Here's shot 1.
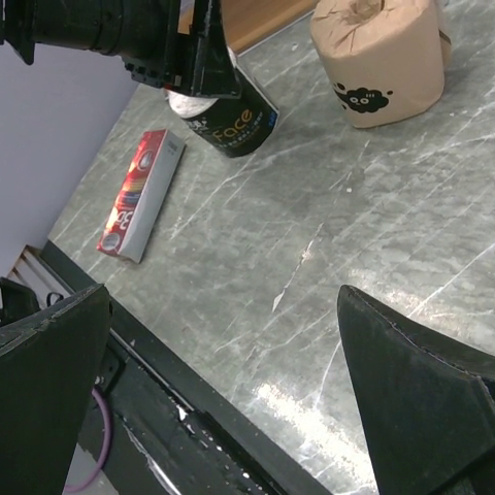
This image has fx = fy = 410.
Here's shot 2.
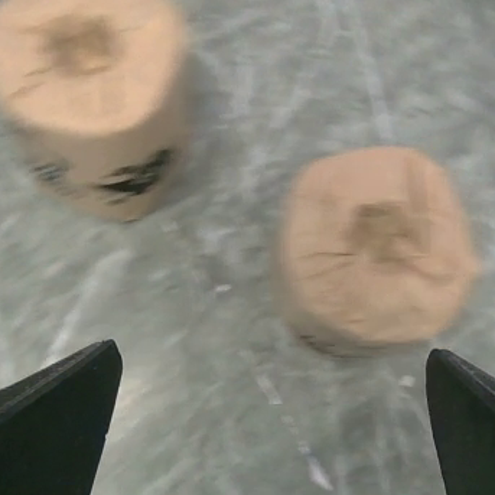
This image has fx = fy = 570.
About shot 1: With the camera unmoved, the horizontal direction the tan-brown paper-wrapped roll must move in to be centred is left.
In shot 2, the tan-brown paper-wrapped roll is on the left.
